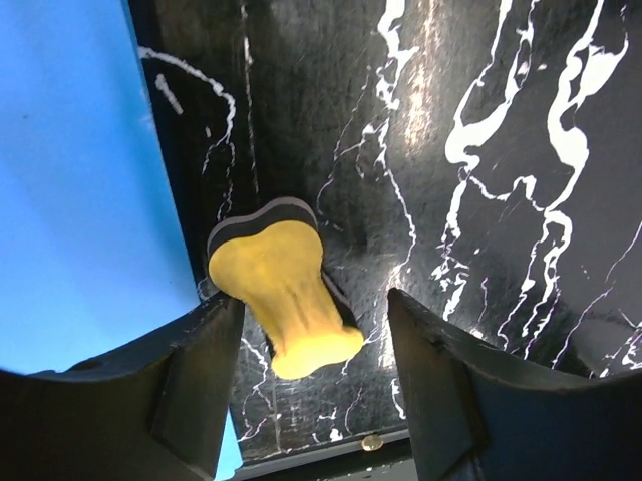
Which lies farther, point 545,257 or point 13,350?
point 545,257

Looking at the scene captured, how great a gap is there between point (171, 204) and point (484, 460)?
0.102m

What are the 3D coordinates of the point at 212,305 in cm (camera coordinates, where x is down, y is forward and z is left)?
(1.8, 11.7, 3.3)

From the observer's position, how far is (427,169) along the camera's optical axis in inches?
5.59

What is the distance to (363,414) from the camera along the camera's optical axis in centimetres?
22.3

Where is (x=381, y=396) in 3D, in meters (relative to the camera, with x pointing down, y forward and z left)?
(0.085, 0.217, -0.033)

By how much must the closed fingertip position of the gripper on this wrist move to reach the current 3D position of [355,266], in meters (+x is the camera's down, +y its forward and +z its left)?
(-0.010, 0.010, -0.015)

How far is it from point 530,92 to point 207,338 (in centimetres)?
13.2

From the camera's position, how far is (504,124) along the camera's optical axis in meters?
0.139

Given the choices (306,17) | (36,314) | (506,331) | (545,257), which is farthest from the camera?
(506,331)

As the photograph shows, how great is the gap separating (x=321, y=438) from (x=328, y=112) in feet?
0.614

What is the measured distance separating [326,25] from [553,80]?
3.26 inches

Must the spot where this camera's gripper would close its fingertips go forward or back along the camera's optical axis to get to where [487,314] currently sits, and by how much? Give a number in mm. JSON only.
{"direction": "forward", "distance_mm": 49}

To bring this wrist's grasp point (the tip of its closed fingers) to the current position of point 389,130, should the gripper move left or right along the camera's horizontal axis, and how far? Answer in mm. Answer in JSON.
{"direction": "right", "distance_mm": 24}

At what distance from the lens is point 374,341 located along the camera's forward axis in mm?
189

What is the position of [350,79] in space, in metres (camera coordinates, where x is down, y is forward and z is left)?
(-0.050, 0.118, -0.008)

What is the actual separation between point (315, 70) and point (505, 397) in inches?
3.85

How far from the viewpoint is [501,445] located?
5.9 centimetres

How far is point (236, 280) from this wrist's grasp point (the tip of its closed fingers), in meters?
0.036

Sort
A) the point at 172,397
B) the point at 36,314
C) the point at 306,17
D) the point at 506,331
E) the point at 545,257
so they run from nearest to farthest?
1. the point at 172,397
2. the point at 306,17
3. the point at 36,314
4. the point at 545,257
5. the point at 506,331

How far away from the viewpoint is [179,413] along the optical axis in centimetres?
8.1

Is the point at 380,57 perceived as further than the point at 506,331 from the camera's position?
No

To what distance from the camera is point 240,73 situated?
0.110m

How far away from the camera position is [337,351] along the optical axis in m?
0.149

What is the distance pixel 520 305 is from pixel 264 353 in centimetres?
13.2

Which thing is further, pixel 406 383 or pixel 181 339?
pixel 406 383

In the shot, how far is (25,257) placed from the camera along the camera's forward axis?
0.114 metres
